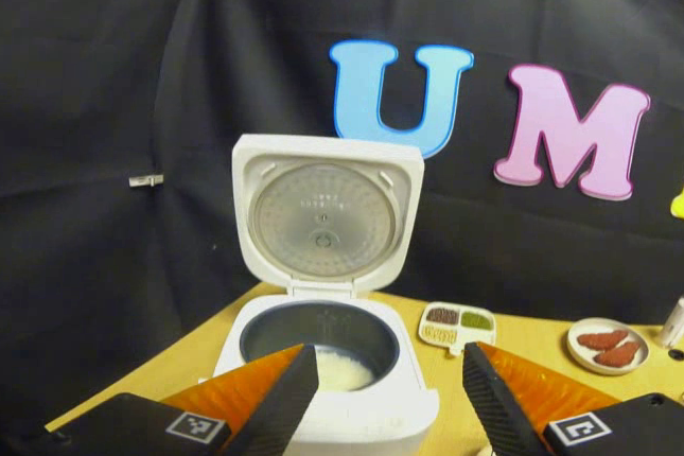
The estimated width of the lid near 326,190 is 23.6 centimetres.
